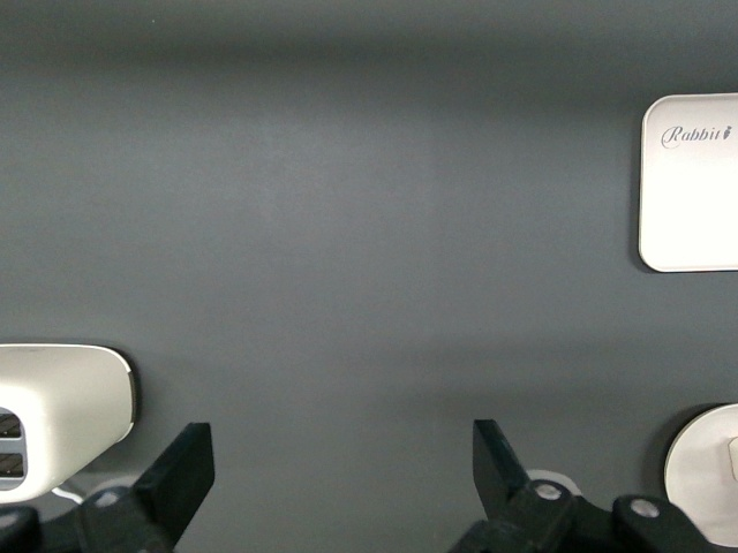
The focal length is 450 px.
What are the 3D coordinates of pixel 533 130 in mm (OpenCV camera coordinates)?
(204, -192, 566)

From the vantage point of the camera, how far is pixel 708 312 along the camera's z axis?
587 millimetres

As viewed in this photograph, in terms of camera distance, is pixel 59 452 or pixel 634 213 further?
pixel 634 213

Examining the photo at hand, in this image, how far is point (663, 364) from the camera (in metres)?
0.595

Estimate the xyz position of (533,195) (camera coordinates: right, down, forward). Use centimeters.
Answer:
(20.7, -11.1, 57.4)

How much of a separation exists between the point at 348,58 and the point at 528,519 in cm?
57.4

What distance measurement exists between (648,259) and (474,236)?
0.229m

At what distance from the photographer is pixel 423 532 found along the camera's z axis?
621mm

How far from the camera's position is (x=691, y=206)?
56.9 centimetres

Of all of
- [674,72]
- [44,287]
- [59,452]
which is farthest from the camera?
[44,287]

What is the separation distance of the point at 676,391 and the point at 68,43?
914 mm

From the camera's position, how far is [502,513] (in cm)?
10.5

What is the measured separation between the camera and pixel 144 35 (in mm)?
559

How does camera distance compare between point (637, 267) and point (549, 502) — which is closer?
point (549, 502)

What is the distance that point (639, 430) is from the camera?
0.604m

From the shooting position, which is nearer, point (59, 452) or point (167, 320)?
point (59, 452)

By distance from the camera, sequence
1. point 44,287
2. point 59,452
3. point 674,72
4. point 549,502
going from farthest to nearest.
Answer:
point 44,287, point 674,72, point 59,452, point 549,502

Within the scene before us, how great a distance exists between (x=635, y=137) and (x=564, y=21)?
17.2 centimetres

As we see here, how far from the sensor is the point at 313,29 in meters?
0.556

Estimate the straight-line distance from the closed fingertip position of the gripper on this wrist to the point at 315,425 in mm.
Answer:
468

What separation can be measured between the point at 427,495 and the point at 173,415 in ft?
1.203

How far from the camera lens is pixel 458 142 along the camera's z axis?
1.865ft

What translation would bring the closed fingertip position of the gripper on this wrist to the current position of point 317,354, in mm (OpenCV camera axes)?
(-63, 35, 434)

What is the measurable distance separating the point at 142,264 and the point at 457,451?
492mm

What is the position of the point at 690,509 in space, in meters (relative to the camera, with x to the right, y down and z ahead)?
(0.436, 0.314, 0.608)

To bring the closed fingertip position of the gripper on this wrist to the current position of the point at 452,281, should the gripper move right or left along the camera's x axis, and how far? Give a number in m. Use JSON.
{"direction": "right", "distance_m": 0.115}

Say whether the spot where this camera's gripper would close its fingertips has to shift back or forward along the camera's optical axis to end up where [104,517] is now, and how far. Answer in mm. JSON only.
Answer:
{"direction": "back", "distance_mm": 66}
